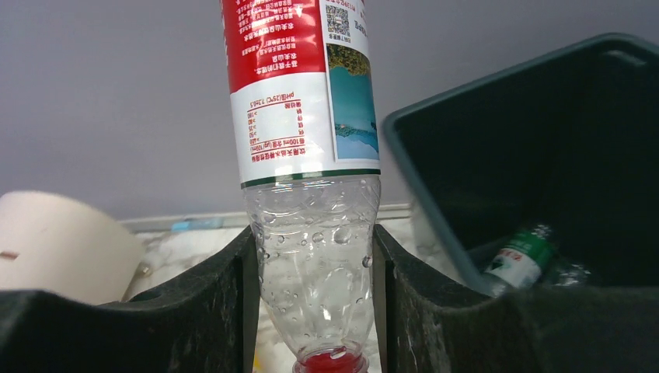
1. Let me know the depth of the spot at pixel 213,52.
About 43.0 cm
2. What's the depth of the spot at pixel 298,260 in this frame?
About 12.5 cm
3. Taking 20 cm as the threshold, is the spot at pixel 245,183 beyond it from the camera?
No
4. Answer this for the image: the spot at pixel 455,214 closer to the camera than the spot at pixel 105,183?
Yes
